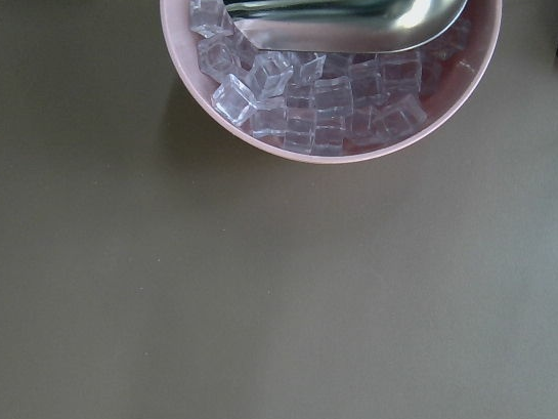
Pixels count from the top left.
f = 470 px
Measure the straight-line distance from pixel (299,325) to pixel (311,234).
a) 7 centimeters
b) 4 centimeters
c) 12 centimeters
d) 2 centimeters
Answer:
a)
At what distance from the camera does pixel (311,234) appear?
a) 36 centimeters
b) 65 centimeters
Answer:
a)
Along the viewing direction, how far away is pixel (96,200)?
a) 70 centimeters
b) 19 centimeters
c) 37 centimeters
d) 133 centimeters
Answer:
c)
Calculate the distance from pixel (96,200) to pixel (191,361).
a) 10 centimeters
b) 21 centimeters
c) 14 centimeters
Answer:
c)
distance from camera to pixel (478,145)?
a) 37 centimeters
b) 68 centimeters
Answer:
a)
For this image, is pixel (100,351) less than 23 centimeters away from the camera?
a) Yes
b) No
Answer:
b)
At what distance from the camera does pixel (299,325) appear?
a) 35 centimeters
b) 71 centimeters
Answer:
a)
